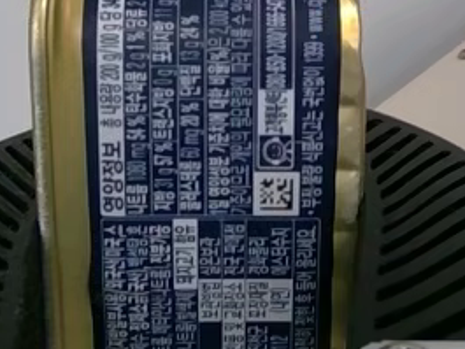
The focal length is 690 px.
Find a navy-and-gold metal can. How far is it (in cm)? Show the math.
Position in the image: (199, 86)
Edges: (40, 223), (357, 209)
Span in pixels = sqrt((357 - 40)^2 + (223 - 209)^2) = 317 px
True span ≈ 4.6 cm
Depth = focal length * true span / span in pixels = 690 * 4.6 / 317 = 10.0 cm
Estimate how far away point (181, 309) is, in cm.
10.2
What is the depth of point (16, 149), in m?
0.116
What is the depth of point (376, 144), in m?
0.119
